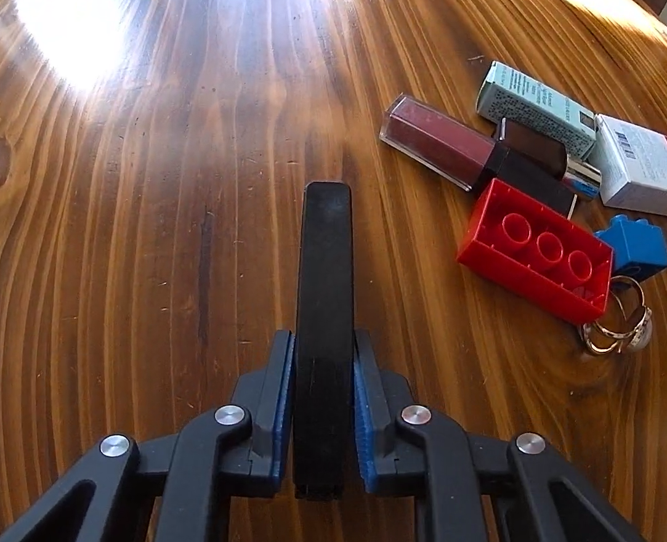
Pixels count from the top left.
range pixel (129, 172) to pixel (92, 452) (inches): 5.2
range pixel (156, 98) to pixel (427, 255) (inches): 6.2
range pixel (492, 183) to pixel (333, 294) (inches): 3.0
